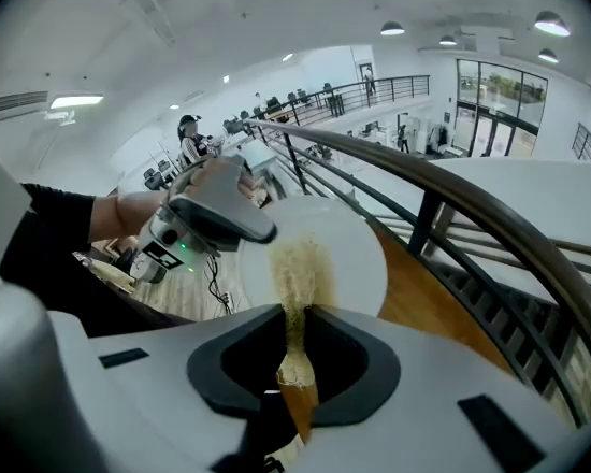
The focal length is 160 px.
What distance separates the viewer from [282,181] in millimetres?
2433

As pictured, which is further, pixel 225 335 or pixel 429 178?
pixel 429 178

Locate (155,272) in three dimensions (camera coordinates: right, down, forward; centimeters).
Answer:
(-202.0, 55.4, 189.2)

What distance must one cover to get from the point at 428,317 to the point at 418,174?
419mm

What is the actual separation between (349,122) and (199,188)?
569.6 cm

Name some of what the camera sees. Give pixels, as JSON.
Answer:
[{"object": "plate", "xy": [346, 259]}]

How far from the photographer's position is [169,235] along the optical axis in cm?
15.2

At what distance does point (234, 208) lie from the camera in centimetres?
12.5

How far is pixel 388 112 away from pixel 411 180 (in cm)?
631.1

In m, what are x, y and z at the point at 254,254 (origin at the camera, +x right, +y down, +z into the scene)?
(-0.035, 0.015, 0.135)

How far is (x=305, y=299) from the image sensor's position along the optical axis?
101 millimetres

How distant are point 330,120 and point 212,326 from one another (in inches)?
221.90

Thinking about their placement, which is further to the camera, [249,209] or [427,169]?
[427,169]

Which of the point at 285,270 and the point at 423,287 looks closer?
the point at 285,270

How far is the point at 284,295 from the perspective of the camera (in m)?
0.101

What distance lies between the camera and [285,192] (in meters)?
2.283

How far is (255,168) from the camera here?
5.016 ft

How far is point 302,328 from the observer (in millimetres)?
102
